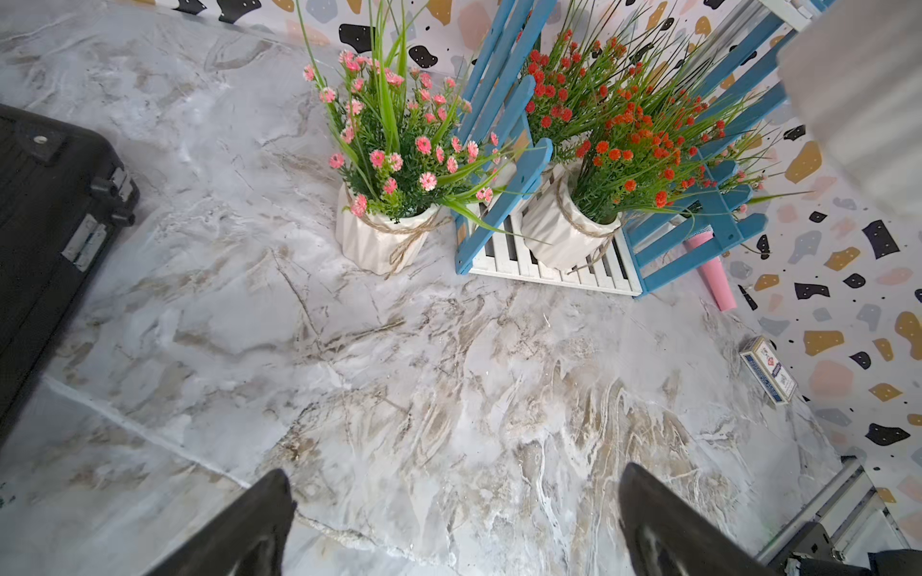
In its own camera frame, must the tool tip rise or drop to point straight at the pink plant seen at column 427, row 178? Tell me briefly. Answer: Needs to go up.
Would the gripper have to move left or right to meet the pink plant seen at column 427, row 178? Tell me briefly. Answer: left
What's the distance to the pink plant seen at column 427, row 178 from the camera position? Report lengths in inches. Tell me briefly. Answer: That's 8 inches.
